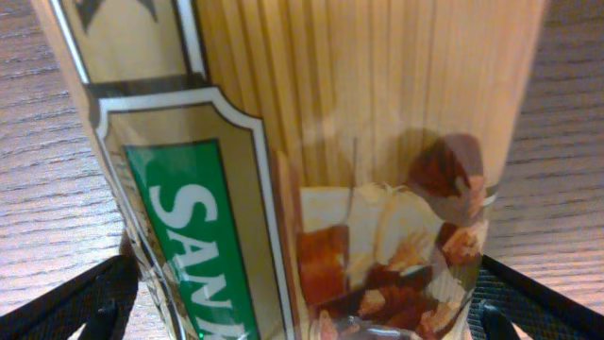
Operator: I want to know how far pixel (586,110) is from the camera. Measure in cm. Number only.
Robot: 7.4
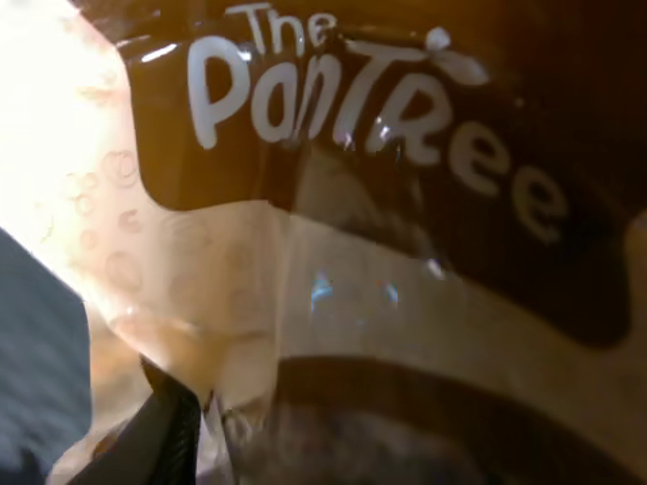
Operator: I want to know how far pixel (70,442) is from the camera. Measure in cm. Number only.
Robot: 19.2
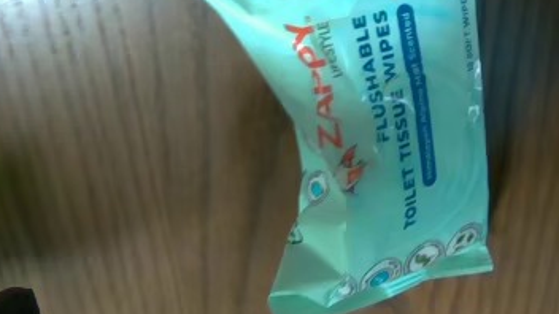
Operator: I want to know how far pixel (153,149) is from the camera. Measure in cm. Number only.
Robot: 18.1
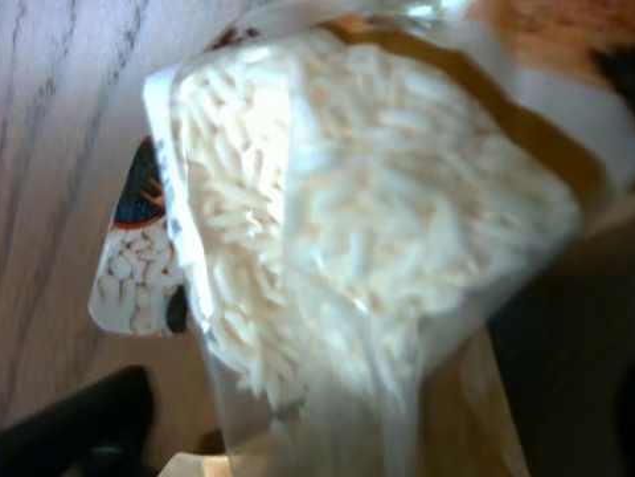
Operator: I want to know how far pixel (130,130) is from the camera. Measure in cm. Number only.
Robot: 10.9
